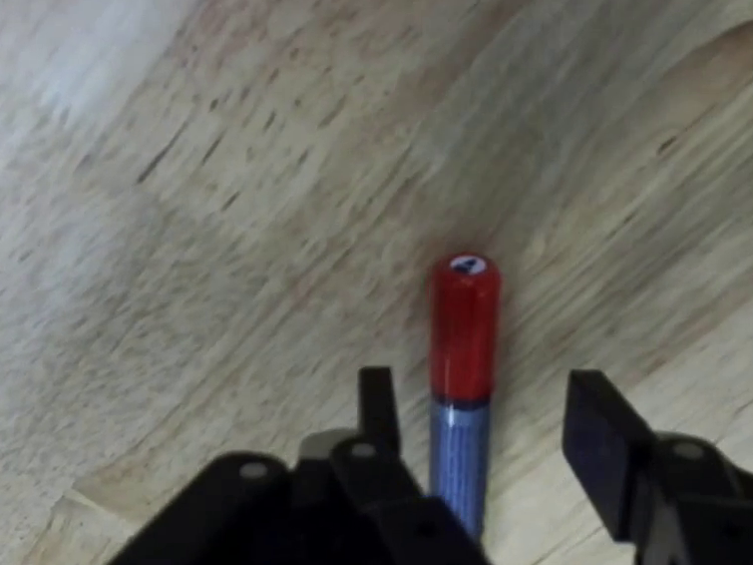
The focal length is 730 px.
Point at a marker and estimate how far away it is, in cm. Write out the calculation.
Location: (462, 281)
Opposite edges: (432, 393), (490, 397)
Apparent size = √((490 - 432)² + (397 - 393)²) = 58 px
Physical size ≈ 1.6 cm
Distance = focal length × physical size / apparent size = 730 × 1.6 / 58 = 20.1 cm
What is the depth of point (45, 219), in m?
0.17
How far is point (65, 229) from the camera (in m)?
0.18
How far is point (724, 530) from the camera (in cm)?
9.7
